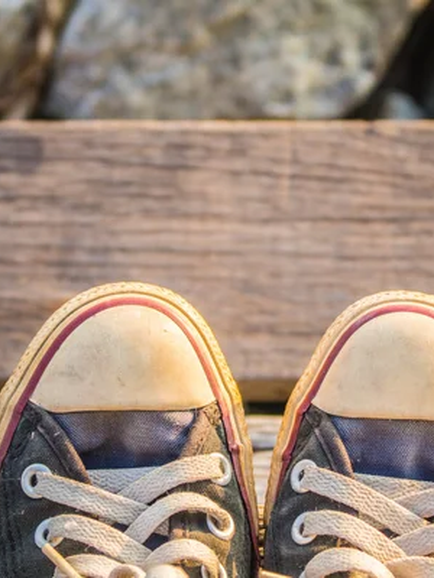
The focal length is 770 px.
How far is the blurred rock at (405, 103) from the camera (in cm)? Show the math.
Edges: (379, 113), (425, 114)
Actual size ≈ 14.6 cm
Size in pixels = √((425 - 379)² + (114 - 113)²) = 46 px
Depth = focal length · actual size / size in pixels = 770 · 14.6 / 46 = 244.4 cm
